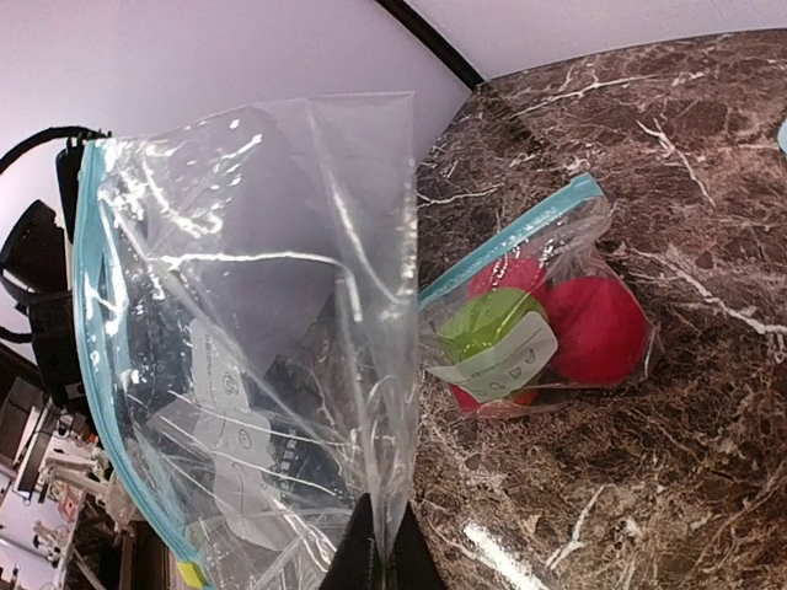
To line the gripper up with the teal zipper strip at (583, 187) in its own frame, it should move 4.2 inches to the right and 2.1 inches up.
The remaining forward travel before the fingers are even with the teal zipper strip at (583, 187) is 5.7 inches.
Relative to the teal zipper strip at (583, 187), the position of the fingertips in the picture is lower.
